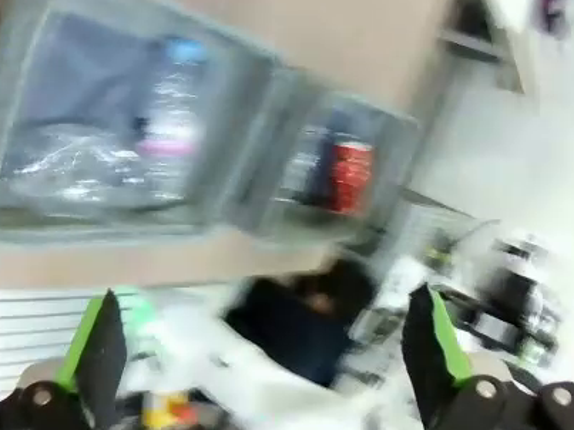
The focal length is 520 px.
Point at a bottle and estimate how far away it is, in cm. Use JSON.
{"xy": [174, 130], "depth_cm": 50.1}
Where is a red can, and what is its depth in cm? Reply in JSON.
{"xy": [351, 175], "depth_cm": 80.3}
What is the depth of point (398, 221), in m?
1.781
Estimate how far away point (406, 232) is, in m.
1.777
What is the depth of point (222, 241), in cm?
72.0
